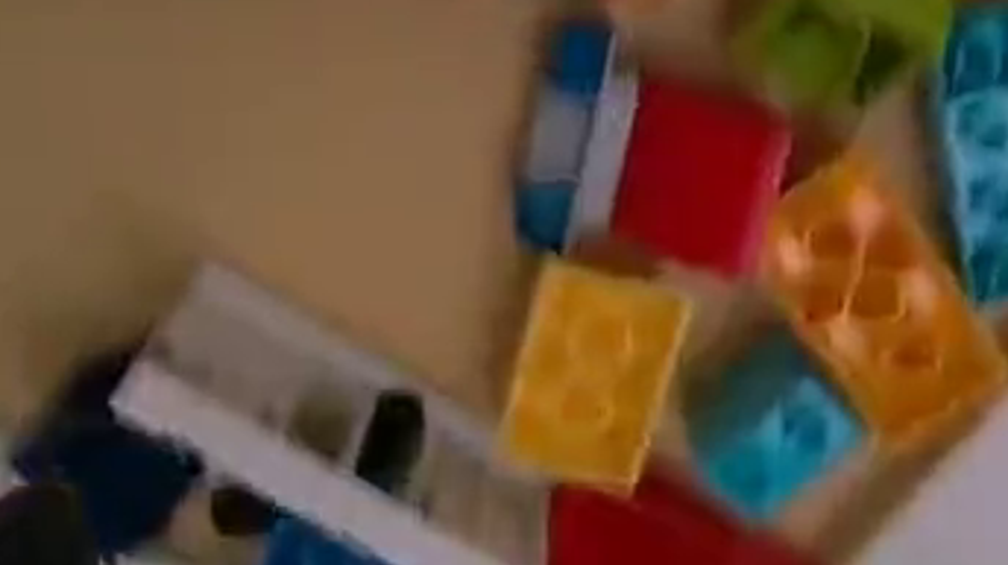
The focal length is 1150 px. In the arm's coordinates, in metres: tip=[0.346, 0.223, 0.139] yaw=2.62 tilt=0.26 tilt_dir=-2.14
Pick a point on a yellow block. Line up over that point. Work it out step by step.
Yellow block: at (593, 367)
Where the gripper would land: (576, 146)
Gap right in the image ≈ 0.003 m
Gap up in the image ≈ -0.048 m
Image right, in the arm's axes = (cos(yaw), sin(yaw)) = (cos(2.62), sin(2.62)) = (-0.867, 0.498)
Image up, in the arm's axes = (-sin(yaw), cos(yaw)) = (-0.498, -0.867)
Move = gap right × image right + gap up × image up = 0.003 × (-0.867, 0.498) + (-0.048) × (-0.498, -0.867) = (0.021, 0.043) m
Goal = tip + move = (0.346, 0.223) + (0.021, 0.043) = (0.367, 0.266) m
Distance to move = √(0.021² + 0.043²) = 0.048 m
Lined up to begin with (within 0.02 m)? 0.048 ≥ 0.02, so no
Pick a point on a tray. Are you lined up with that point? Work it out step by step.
Tray: at (297, 54)
Where the gripper would land: (576, 146)
Gap right in the image ≈ -0.060 m
Gap up in the image ≈ 0.018 m
Image right, in the arm's axes = (cos(yaw), sin(yaw)) = (cos(2.62), sin(2.62)) = (-0.867, 0.498)
Image up, in the arm's axes = (-sin(yaw), cos(yaw)) = (-0.498, -0.867)
Move = gap right × image right + gap up × image up = -0.060 × (-0.867, 0.498) + 0.018 × (-0.498, -0.867) = (0.043, -0.045) m
Goal = tip + move = (0.346, 0.223) + (0.043, -0.045) = (0.389, 0.178) m
Distance to move = √(0.043² + (-0.045)²) = 0.062 m
Lined up (within 0.02 m)? 0.062 ≥ 0.02, so no
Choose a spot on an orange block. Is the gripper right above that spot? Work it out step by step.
Orange block: at (880, 294)
Where the gripper would land: (576, 146)
Gap right in the image ≈ 0.064 m
Gap up in the image ≈ -0.033 m
Image right, in the arm's axes = (cos(yaw), sin(yaw)) = (cos(2.62), sin(2.62)) = (-0.867, 0.498)
Image up, in the arm's axes = (-sin(yaw), cos(yaw)) = (-0.498, -0.867)
Move = gap right × image right + gap up × image up = 0.064 × (-0.867, 0.498) + (-0.033) × (-0.498, -0.867) = (-0.039, 0.060) m
Goal = tip + move = (0.346, 0.223) + (-0.039, 0.060) = (0.307, 0.283) m
Distance to move = √((-0.039)² + 0.060²) = 0.072 m
Lined up (within 0.02 m)? 0.072 ≥ 0.02, so no
